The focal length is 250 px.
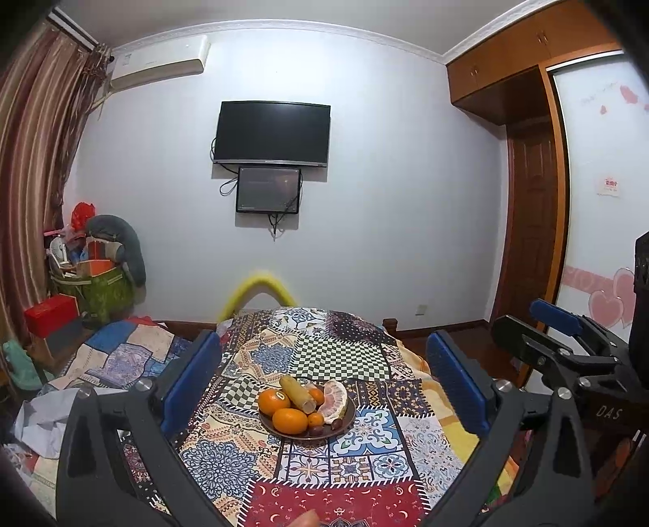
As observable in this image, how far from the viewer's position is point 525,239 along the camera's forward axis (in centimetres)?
160.9

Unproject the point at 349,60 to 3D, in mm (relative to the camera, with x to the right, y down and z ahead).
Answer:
(179, -1511, 1419)

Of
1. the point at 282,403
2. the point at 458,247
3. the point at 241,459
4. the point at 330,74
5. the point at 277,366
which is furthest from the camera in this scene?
the point at 458,247

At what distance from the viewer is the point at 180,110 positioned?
4.218ft

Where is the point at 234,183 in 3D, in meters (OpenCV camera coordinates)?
(-0.583, -0.506, 1.478)

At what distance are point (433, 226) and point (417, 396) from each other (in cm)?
154.7

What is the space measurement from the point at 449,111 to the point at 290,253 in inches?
69.49

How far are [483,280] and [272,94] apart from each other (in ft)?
7.755

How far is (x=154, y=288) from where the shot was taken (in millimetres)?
1485

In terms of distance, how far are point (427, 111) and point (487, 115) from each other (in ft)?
2.219

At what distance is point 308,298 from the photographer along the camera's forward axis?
5.657ft

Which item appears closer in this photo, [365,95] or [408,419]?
[408,419]

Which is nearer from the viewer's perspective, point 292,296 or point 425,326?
point 292,296

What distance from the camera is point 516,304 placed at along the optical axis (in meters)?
1.681

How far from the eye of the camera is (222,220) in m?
1.508

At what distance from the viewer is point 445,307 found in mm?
1996

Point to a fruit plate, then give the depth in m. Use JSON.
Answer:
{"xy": [311, 434], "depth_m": 0.364}

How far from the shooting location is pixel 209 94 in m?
1.305
